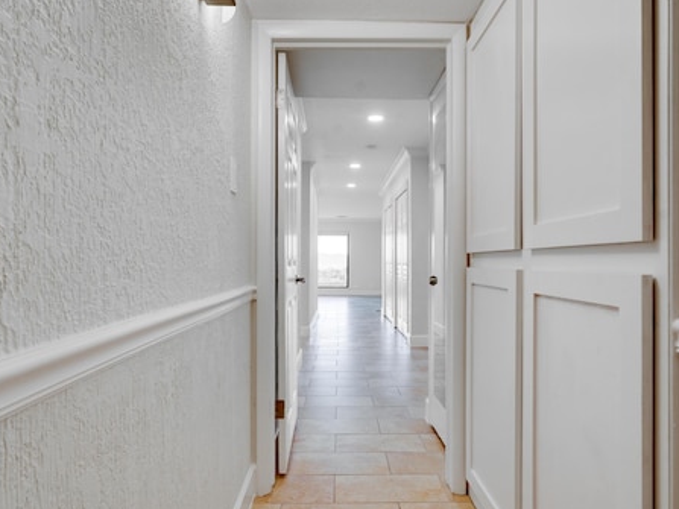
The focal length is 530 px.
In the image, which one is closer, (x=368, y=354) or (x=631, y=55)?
(x=631, y=55)

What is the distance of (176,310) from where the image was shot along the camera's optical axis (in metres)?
1.15

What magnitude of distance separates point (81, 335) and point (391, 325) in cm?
731

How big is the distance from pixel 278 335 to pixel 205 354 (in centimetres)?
101

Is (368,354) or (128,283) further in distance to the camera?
(368,354)

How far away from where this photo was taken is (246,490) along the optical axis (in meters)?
2.08

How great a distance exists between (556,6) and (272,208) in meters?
1.37

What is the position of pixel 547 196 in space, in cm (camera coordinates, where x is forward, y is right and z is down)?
(142, 57, -16)

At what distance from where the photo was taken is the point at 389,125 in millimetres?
4816

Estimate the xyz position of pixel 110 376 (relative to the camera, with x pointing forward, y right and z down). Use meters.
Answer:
(0.83, -0.36, 0.19)

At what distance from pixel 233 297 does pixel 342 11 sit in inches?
49.9

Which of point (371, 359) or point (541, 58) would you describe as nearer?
point (541, 58)

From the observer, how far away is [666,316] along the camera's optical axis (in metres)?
0.91

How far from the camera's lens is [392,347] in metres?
5.96

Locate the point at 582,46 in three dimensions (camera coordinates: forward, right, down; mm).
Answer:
(1218, 568, -486)

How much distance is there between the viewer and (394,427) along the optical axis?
10.2 ft

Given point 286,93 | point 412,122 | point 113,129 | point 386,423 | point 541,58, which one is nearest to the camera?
point 113,129

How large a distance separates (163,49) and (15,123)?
573mm

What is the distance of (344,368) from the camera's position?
15.7 feet

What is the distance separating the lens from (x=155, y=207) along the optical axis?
1040mm

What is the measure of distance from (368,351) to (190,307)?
4544 mm

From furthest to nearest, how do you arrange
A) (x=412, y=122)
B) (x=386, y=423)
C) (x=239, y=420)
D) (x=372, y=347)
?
1. (x=372, y=347)
2. (x=412, y=122)
3. (x=386, y=423)
4. (x=239, y=420)

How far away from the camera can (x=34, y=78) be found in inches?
24.3
